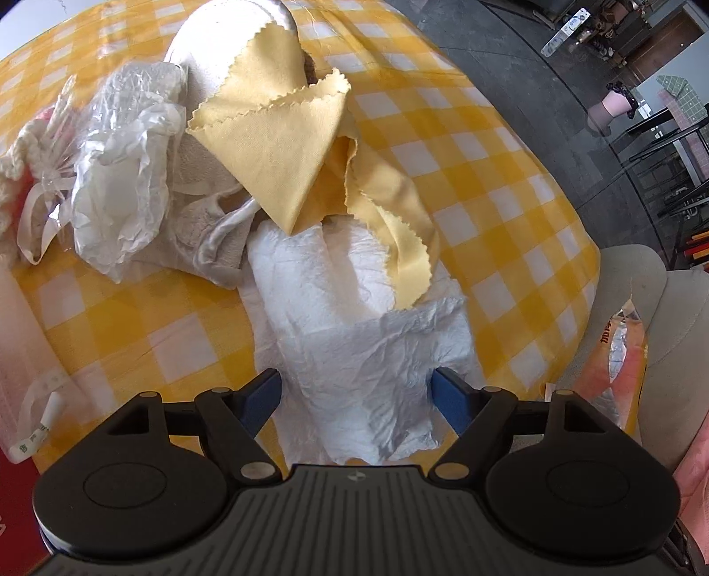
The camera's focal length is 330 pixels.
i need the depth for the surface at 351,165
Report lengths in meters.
0.122 m.
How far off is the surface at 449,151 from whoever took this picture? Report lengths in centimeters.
23.3 cm.
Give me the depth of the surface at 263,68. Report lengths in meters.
0.098 m.
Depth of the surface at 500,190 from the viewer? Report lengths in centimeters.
24.0 cm.
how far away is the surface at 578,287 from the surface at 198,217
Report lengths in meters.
0.295 m.
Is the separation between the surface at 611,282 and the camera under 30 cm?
No.
